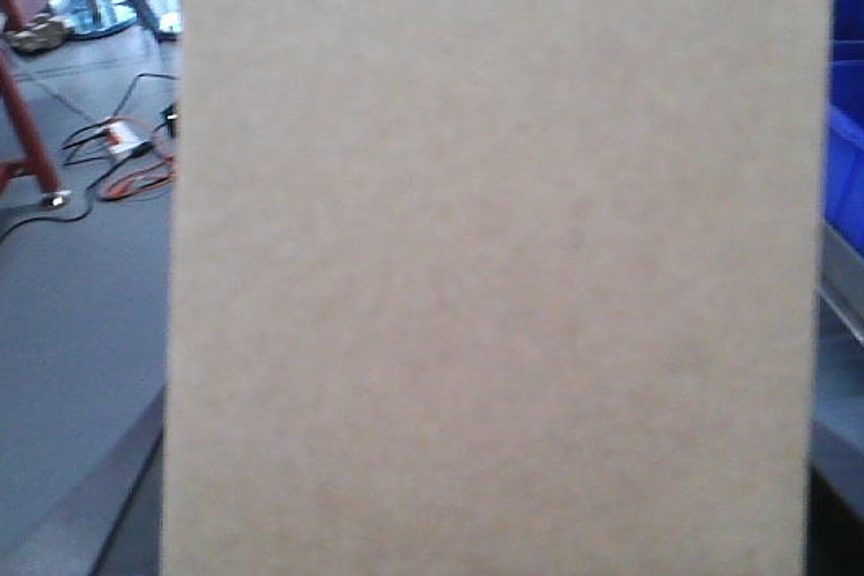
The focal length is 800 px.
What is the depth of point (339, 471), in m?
0.072
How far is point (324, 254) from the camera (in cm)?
7.2
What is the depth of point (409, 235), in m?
0.071
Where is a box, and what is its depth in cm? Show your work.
Position in the image: (497, 240)
Edge pixels: (175, 211), (817, 234)
Size in the image = √((817 − 175)² + (234 − 211)²) = 642 px
Real size ≈ 5.7 cm
Distance from the camera = focal length × real size ÷ size in the image = 800 × 5.7 ÷ 642 = 7.1 cm
